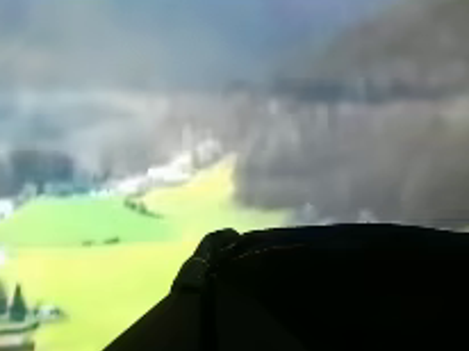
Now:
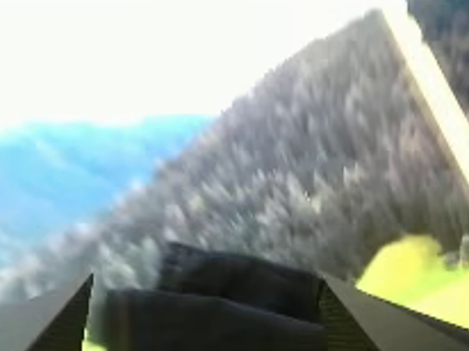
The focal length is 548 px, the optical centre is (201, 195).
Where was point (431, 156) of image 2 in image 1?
out of view
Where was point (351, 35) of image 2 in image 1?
out of view
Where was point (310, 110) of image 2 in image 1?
out of view
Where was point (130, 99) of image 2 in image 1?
out of view
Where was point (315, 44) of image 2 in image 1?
out of view
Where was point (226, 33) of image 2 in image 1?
out of view
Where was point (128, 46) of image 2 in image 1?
out of view
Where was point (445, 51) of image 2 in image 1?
out of view
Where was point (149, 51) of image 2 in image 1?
out of view
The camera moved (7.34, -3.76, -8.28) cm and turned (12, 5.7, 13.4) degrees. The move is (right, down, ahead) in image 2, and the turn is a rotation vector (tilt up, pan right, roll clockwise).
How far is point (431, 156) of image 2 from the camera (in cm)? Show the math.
Match in image 1: out of view, so can't triangulate
Estimated depth ≈ 52.3 cm
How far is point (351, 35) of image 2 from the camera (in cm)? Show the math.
Match in image 1: out of view, so can't triangulate
Estimated depth ≈ 55.8 cm
